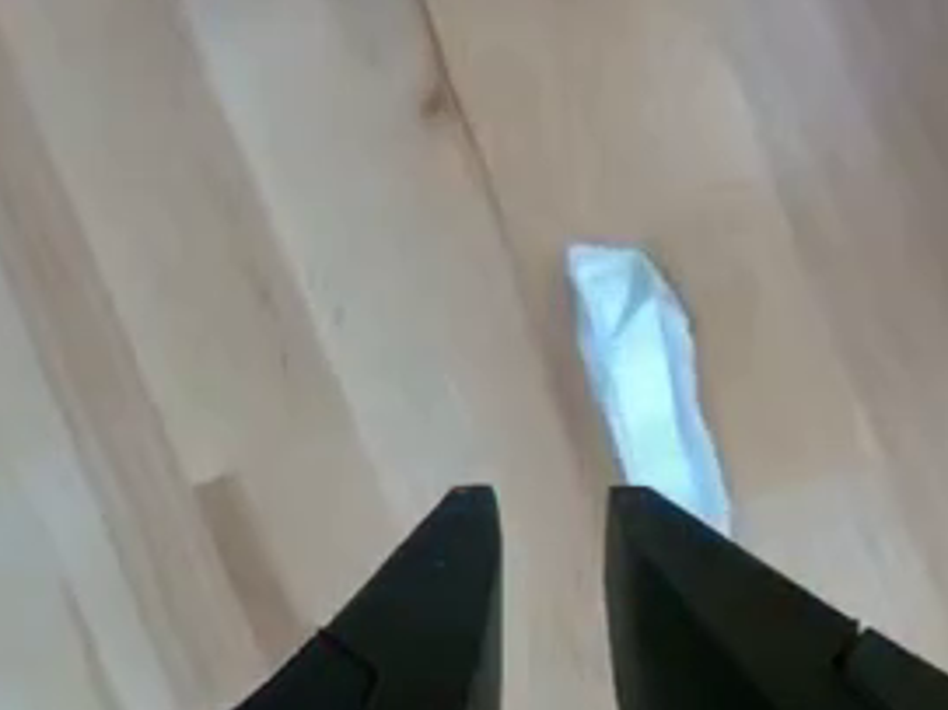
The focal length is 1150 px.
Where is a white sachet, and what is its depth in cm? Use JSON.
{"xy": [638, 355], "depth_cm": 18.9}
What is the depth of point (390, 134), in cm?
20.5
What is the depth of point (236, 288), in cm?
22.5
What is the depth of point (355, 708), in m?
0.07
